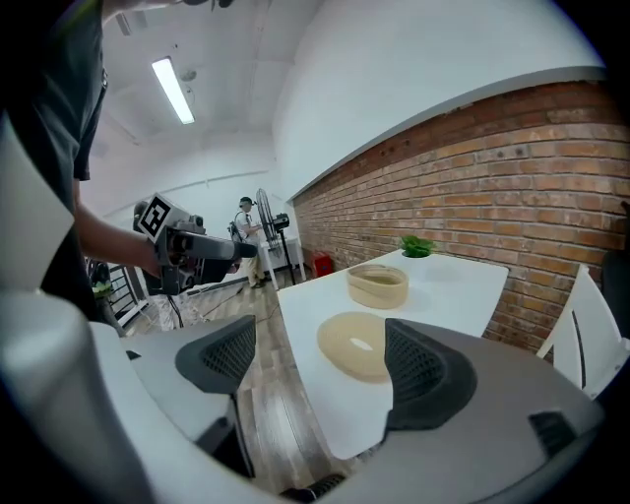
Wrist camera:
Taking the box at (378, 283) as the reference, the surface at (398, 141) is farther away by 315 millimeters.
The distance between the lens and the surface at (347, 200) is 1324 millimeters.
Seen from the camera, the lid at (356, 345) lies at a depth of 299 millimeters.
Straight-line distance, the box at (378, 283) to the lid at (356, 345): 174 millimeters.
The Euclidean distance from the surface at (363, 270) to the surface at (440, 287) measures 285 millimeters.
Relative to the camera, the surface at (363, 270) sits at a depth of 564 millimeters.
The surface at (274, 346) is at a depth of 1190 millimeters.
